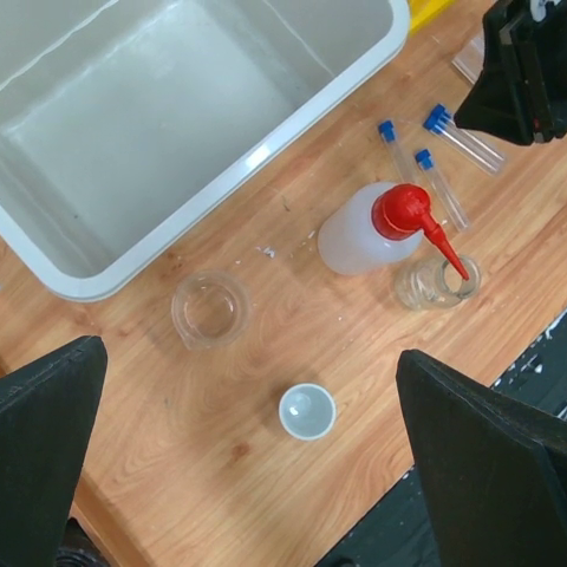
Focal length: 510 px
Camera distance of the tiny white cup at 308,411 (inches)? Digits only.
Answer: 16.4
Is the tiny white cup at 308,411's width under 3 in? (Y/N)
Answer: Y
